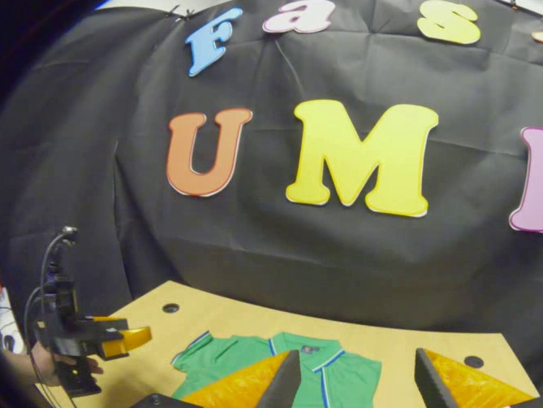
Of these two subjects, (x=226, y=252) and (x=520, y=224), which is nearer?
(x=520, y=224)

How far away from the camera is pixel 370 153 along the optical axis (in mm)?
579

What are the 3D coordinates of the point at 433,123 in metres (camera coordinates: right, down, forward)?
(0.364, -0.240, 0.511)

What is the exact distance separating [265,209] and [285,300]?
0.301 m

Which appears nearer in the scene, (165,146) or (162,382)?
(162,382)

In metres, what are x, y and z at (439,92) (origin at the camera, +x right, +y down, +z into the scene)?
(0.385, -0.348, 0.502)

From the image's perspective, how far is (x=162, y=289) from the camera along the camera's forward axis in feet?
2.737

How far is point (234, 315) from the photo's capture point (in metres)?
0.684

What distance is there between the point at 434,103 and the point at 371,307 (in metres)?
0.638

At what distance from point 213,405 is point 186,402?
0.045 feet

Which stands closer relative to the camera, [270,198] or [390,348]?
[390,348]

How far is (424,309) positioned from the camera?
541 mm

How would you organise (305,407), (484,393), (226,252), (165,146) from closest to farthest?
(484,393) → (305,407) → (226,252) → (165,146)

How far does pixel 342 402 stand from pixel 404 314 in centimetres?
34.7

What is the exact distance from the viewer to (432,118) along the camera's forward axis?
20.11 inches

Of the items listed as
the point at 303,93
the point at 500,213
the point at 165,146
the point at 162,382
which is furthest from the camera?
the point at 165,146

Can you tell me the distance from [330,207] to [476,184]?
0.370m

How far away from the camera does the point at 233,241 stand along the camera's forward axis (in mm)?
753

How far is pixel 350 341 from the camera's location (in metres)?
0.543

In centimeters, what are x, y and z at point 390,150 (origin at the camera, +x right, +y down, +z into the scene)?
(27.1, -15.2, 55.8)

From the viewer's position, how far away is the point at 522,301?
400 millimetres

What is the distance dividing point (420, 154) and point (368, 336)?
21.49 inches

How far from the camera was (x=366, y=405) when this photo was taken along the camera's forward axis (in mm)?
318
